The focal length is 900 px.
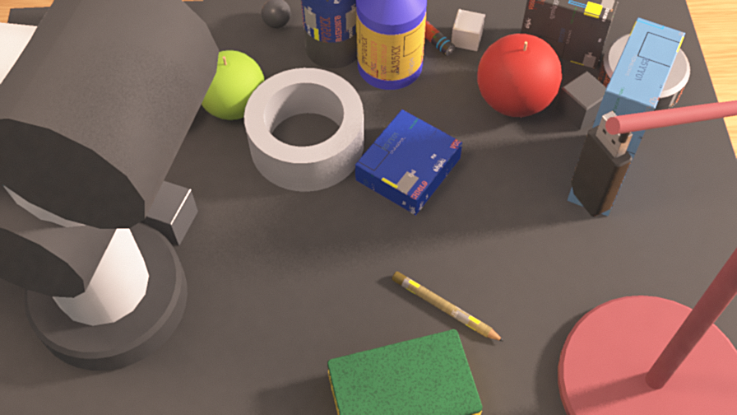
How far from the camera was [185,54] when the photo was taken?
1.662ft

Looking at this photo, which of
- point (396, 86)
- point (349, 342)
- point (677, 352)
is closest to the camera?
point (677, 352)

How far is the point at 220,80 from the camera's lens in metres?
0.852

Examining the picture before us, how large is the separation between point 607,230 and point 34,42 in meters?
0.543

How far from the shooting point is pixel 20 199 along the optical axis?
0.579m

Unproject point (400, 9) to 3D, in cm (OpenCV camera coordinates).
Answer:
(2.9, -18.4, 83.4)

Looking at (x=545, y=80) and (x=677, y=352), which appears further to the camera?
(x=545, y=80)

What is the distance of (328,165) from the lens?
0.829m

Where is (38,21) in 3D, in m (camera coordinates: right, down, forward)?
(-0.358, -0.201, 0.973)

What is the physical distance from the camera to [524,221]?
2.750ft

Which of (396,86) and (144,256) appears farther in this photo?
(396,86)

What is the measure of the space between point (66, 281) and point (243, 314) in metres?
0.198

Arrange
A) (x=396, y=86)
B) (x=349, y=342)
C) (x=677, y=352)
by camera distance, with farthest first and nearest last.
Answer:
1. (x=396, y=86)
2. (x=349, y=342)
3. (x=677, y=352)

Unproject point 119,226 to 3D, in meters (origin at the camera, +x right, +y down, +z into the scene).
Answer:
(-0.145, 0.011, 0.522)

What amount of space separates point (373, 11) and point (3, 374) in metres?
0.459

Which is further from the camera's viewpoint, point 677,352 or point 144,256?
point 144,256

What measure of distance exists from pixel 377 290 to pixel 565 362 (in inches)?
6.87

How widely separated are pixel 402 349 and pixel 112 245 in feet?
0.805

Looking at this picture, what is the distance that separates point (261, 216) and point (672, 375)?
1.268 ft

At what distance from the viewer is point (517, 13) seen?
97.4 cm

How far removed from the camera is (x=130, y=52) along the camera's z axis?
48.2 centimetres

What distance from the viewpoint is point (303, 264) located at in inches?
32.11

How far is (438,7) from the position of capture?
3.214 ft
